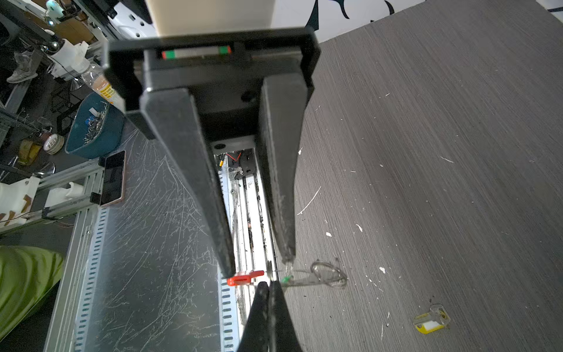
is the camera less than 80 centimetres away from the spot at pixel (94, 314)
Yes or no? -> Yes.
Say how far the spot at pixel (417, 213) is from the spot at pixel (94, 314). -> About 73.5 centimetres.
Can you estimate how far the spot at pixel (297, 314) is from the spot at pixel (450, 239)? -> About 41.3 centimetres.
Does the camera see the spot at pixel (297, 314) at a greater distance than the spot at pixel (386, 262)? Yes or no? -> No.
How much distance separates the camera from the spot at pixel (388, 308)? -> About 33.0 centimetres.
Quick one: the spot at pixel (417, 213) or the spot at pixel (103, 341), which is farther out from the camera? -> The spot at pixel (103, 341).
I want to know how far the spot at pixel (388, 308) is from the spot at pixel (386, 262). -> About 6.7 centimetres.
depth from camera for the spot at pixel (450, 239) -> About 34.2 centimetres.
